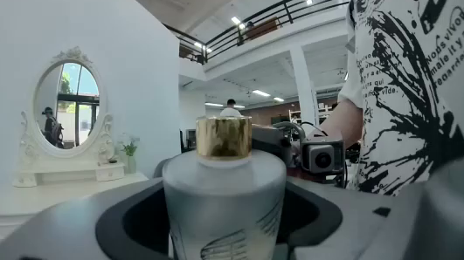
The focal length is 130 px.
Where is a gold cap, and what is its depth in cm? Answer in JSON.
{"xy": [222, 137], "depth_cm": 8.1}
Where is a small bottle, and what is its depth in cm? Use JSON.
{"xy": [225, 191], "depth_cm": 6.5}
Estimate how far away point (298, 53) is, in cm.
223.5
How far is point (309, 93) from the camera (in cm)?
206.6
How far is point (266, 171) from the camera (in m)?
0.079
